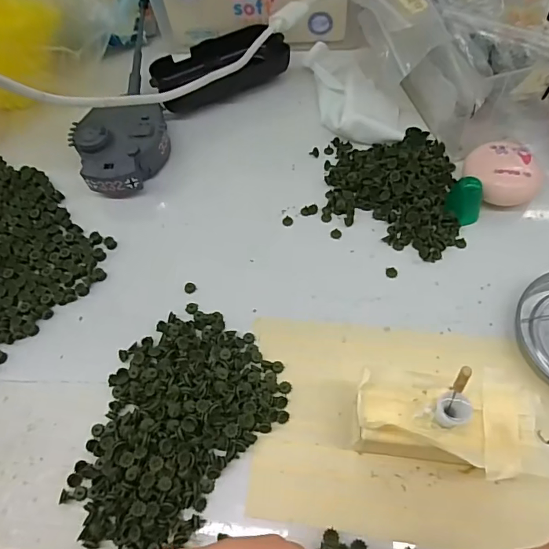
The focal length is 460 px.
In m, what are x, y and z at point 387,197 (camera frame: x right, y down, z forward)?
(0.076, -0.051, 0.310)

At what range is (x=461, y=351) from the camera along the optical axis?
26.4cm

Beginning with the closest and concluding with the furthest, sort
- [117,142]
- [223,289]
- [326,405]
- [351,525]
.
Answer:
[351,525], [326,405], [223,289], [117,142]

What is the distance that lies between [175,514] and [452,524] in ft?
0.441

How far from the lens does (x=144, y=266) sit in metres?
0.305

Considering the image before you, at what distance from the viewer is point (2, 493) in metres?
0.243

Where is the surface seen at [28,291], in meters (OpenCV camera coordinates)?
(-0.157, 0.011, 0.296)

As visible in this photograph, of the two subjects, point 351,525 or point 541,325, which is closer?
point 351,525

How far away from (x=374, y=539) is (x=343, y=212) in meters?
0.193

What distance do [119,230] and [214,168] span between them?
0.083 meters

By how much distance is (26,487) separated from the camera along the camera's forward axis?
0.244 m

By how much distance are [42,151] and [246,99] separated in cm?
16.4

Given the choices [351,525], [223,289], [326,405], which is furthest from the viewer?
[223,289]

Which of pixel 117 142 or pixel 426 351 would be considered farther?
pixel 117 142

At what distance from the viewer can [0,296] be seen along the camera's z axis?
0.297m

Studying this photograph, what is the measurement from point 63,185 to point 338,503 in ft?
0.941

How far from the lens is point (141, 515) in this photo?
0.223 metres

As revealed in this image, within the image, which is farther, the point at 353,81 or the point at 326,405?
the point at 353,81

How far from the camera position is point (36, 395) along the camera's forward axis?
0.879 feet

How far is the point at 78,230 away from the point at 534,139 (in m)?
0.327

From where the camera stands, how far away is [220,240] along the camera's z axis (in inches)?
12.37

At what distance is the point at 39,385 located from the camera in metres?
0.270

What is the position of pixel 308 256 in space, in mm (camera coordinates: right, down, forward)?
(22, -12, 304)
